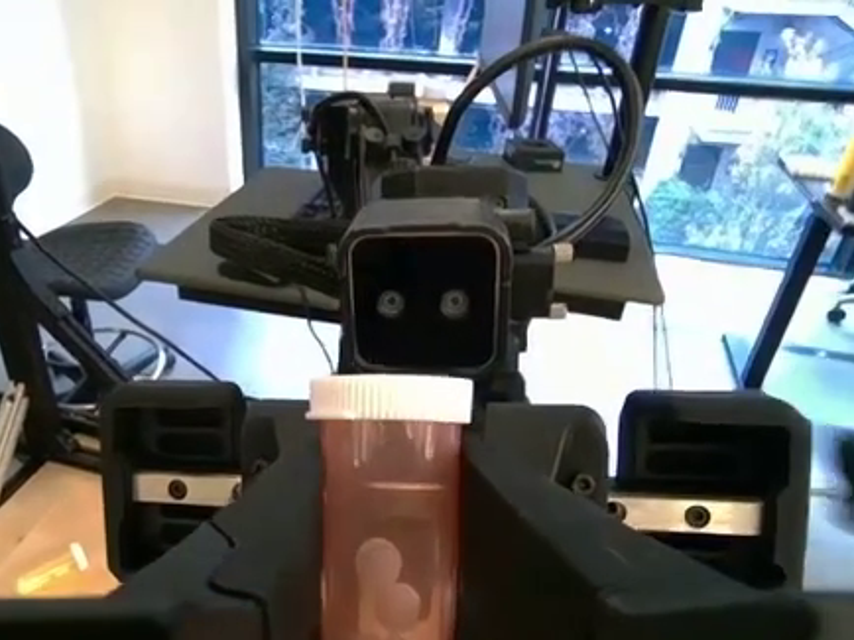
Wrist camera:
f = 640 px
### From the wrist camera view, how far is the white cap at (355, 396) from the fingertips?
~17 millimeters.

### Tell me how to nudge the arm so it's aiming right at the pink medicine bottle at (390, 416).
2 millimeters to the left, then 12 millimeters up.

